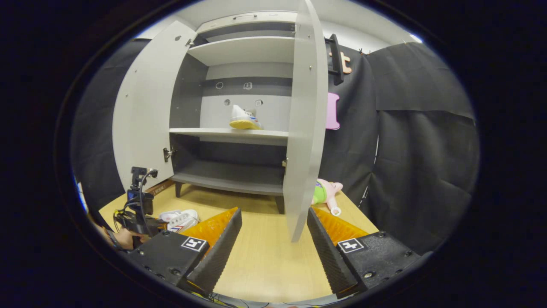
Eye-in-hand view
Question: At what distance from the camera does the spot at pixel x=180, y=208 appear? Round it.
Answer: 0.41 m

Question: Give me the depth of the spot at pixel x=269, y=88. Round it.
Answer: 0.61 m

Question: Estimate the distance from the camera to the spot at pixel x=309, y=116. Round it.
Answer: 0.18 m

